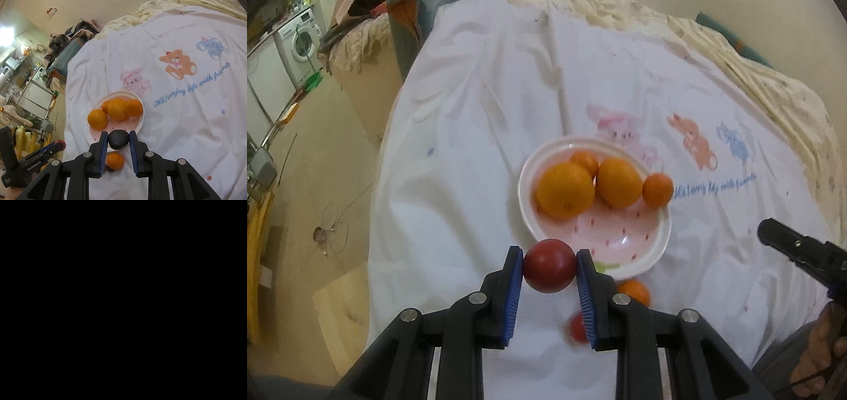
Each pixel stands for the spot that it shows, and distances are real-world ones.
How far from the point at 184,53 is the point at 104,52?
0.460 meters

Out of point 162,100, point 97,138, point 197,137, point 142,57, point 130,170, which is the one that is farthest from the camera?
point 142,57

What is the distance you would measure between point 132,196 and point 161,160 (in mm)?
187

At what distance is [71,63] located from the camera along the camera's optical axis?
1.883 feet

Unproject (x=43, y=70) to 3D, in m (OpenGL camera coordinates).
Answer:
(-2.137, 0.855, -2.221)

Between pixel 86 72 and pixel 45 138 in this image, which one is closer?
pixel 86 72

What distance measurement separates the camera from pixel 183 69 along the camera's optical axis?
0.906 feet

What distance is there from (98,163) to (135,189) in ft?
0.599

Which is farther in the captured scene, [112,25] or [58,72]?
[112,25]

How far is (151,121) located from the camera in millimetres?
254

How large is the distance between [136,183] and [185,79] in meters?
0.290

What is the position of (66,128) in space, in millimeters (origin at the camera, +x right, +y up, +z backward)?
(-236, -117, -390)

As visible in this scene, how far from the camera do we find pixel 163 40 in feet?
1.258

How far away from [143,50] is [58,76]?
46.4 cm

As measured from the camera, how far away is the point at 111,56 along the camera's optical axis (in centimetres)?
48.2

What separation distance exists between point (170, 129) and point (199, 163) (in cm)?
10.2

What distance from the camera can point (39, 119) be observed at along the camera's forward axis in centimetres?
178.2

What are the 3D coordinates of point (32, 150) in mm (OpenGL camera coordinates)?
(-1285, -696, -974)

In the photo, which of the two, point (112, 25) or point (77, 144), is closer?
point (77, 144)

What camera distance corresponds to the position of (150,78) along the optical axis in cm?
32.3

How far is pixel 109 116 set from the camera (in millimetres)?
343

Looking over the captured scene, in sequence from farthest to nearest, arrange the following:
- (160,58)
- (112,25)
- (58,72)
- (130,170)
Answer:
(112,25)
(58,72)
(160,58)
(130,170)

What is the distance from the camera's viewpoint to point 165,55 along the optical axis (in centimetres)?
33.9
